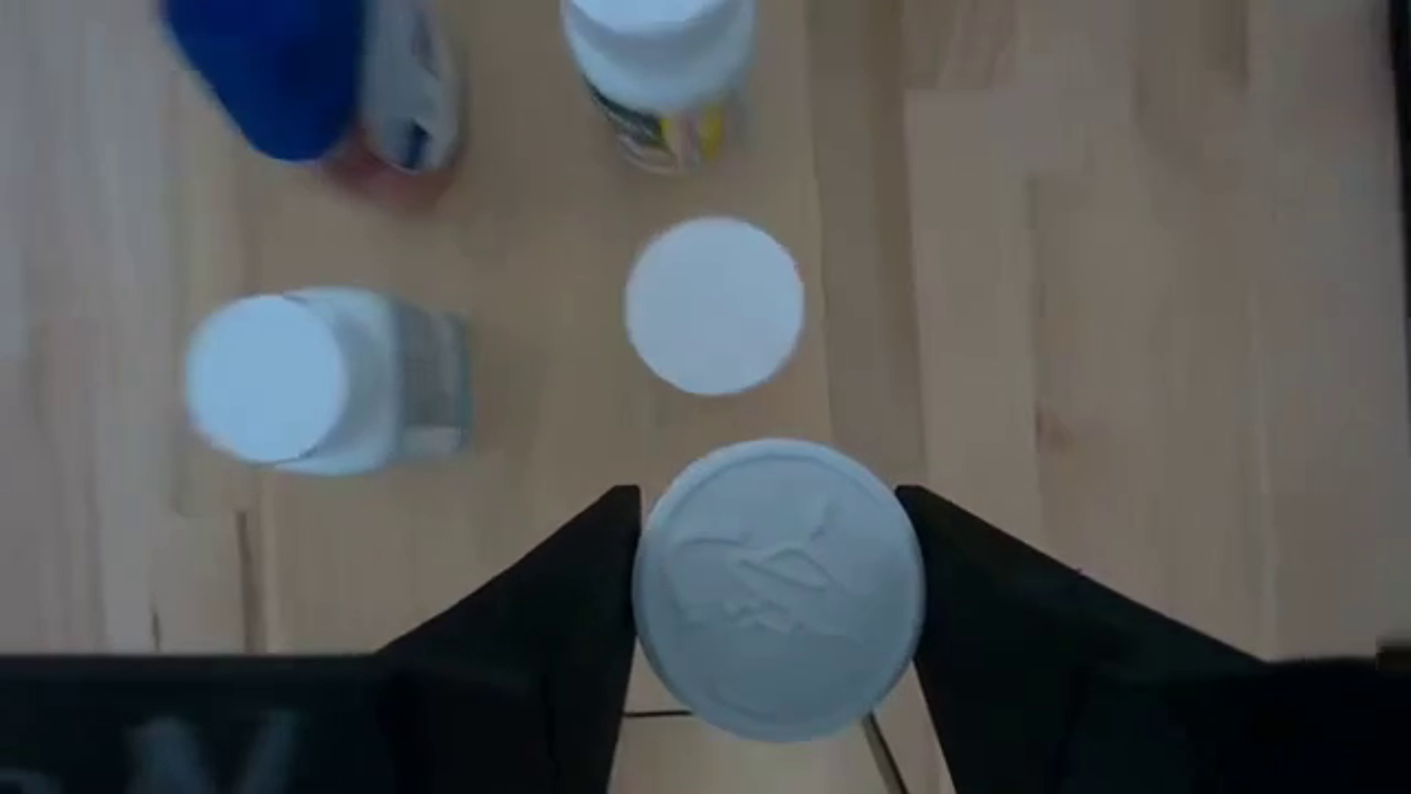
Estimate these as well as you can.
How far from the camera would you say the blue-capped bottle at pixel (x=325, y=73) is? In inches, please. Depth: 6.6 inches.
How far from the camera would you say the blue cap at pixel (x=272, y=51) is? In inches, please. Depth: 6.2 inches.
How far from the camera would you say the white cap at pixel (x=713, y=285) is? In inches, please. Depth: 6.9 inches.
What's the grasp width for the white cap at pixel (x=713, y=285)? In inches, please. 1.7 inches
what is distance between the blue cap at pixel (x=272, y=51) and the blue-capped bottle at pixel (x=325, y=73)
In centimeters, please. Best guess: 1.1 centimeters.
